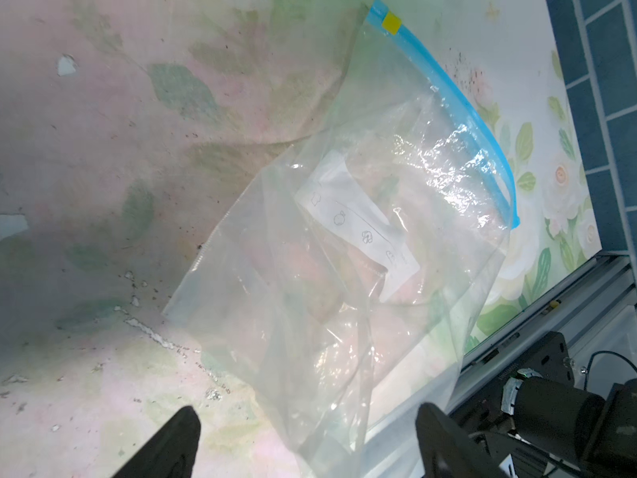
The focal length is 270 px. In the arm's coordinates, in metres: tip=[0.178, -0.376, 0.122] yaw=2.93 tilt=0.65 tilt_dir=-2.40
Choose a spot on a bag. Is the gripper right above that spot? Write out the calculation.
Bag: at (359, 241)
Going straight down, the gripper lands at: (248, 338)
Error right in the image ≈ 0.090 m
Error up in the image ≈ 0.067 m
Image right, in the arm's axes = (cos(yaw), sin(yaw)) = (cos(2.93), sin(2.93)) = (-0.978, 0.210)
Image up, in the arm's axes = (-sin(yaw), cos(yaw)) = (-0.210, -0.978)
Move = error right × image right + error up × image up = 0.090 × (-0.978, 0.210) + 0.067 × (-0.210, -0.978) = (-0.102, -0.047) m
Target = tip + move = (0.178, -0.376) + (-0.102, -0.047) = (0.076, -0.423) m
Distance to move = √((-0.102)² + (-0.047)²) = 0.112 m
Lined up (within 0.02 m)? 0.112 ≥ 0.02, so no
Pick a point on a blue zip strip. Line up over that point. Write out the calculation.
Blue zip strip: at (407, 42)
Going straight down, the gripper lands at: (248, 338)
Error right in the image ≈ 0.122 m
Error up in the image ≈ 0.219 m
Image right, in the arm's axes = (cos(yaw), sin(yaw)) = (cos(2.93), sin(2.93)) = (-0.978, 0.210)
Image up, in the arm's axes = (-sin(yaw), cos(yaw)) = (-0.210, -0.978)
Move = error right × image right + error up × image up = 0.122 × (-0.978, 0.210) + 0.219 × (-0.210, -0.978) = (-0.165, -0.189) m
Target = tip + move = (0.178, -0.376) + (-0.165, -0.189) = (0.013, -0.565) m
Distance to move = √((-0.165)² + (-0.189)²) = 0.251 m
Lined up to begin with (within 0.02 m)? 0.251 ≥ 0.02, so no
